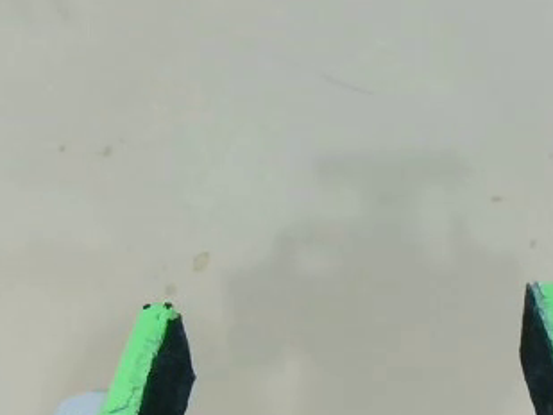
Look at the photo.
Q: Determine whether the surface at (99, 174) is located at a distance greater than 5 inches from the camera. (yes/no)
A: yes
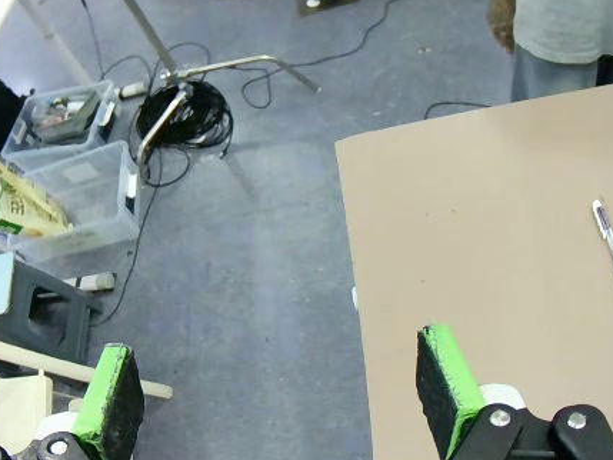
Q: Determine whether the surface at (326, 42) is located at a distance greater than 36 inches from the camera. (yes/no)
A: yes
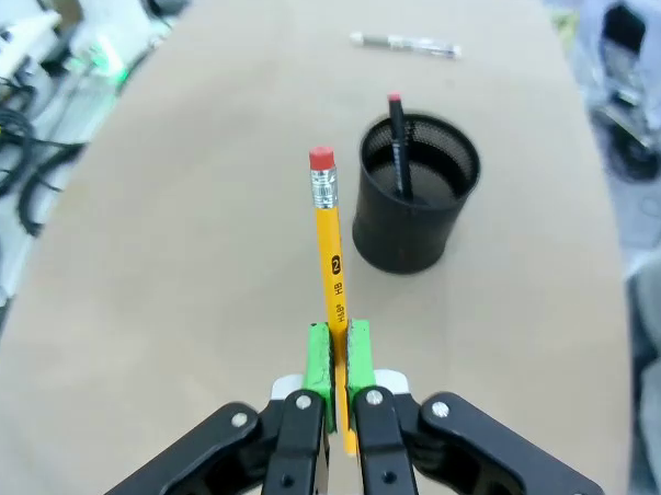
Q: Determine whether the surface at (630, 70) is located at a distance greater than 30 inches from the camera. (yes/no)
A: yes
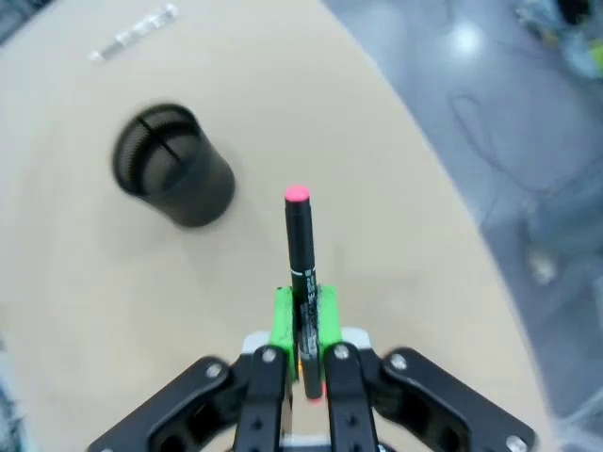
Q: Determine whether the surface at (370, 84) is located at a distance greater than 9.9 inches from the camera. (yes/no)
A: yes
